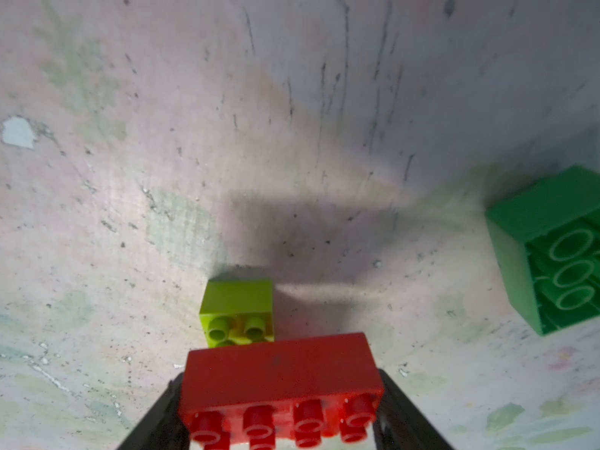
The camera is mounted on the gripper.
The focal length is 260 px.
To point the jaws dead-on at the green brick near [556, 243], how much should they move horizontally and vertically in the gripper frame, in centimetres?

right: 9.8, up: 4.5

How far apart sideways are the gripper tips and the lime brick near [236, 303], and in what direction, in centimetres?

left: 1.8

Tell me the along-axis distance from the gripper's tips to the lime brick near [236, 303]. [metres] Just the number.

0.026

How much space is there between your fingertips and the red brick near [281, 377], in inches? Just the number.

0.8

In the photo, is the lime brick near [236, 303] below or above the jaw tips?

above

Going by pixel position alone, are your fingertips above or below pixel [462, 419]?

above

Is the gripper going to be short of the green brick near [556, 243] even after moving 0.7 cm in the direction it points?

yep

